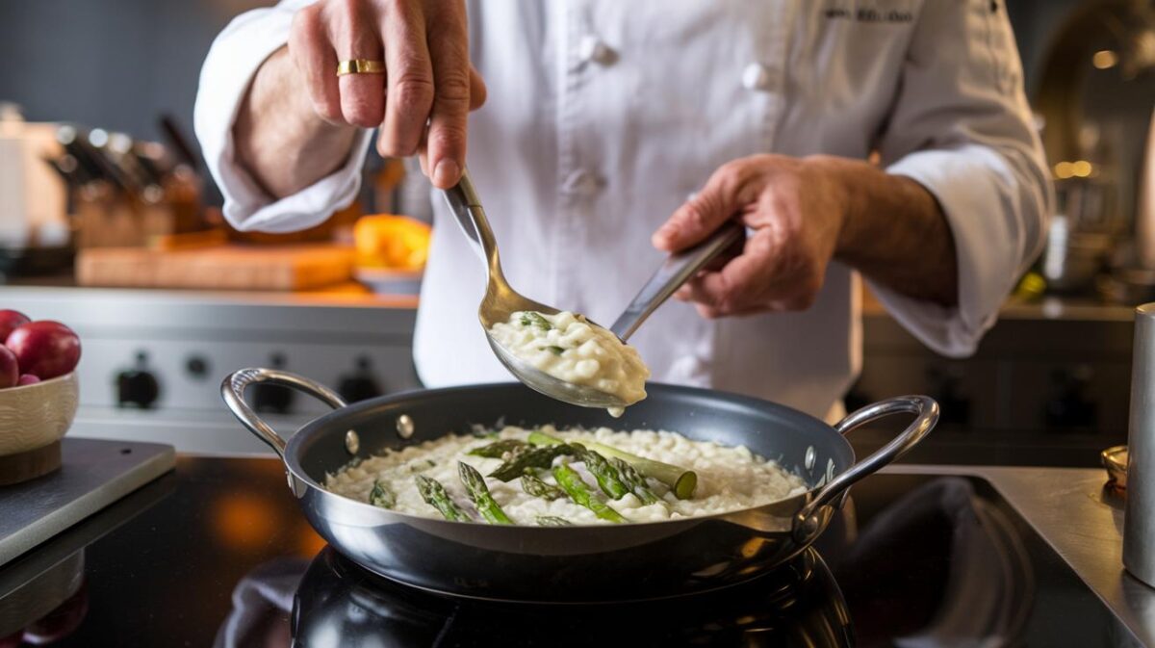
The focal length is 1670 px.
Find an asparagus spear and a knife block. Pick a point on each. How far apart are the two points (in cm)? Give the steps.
Asparagus spear: at (640, 463), depth: about 86.9 cm
Knife block: at (135, 214), depth: about 189.1 cm
Difference across the image: about 57.0 cm
Depth difference = 189.1 - 86.9 = 102.2 cm
Straight-line distance = sqrt(difference across the image^2 + depth difference^2) = sqrt(57.0^2 + 102.2^2) = 117.0 cm
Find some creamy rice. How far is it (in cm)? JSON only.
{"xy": [668, 447], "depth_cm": 93.0}
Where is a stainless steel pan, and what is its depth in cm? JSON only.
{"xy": [574, 548], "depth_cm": 71.4}
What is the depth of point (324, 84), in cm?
89.5
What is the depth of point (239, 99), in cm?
107.3
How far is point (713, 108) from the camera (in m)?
1.169
